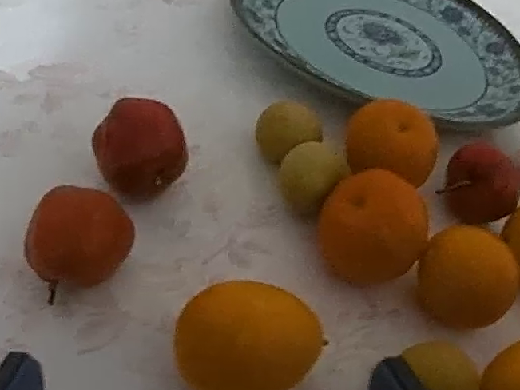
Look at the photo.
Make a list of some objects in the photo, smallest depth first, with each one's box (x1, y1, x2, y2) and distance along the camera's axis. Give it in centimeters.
orange fruit: [418, 225, 520, 329]; 12.8 cm
orange fruit: [318, 169, 428, 285]; 13.6 cm
red apple: [92, 98, 188, 199]; 15.1 cm
orange fruit: [346, 99, 439, 187]; 15.6 cm
small green fruit: [279, 141, 350, 217]; 15.7 cm
small green fruit: [255, 101, 323, 165]; 17.2 cm

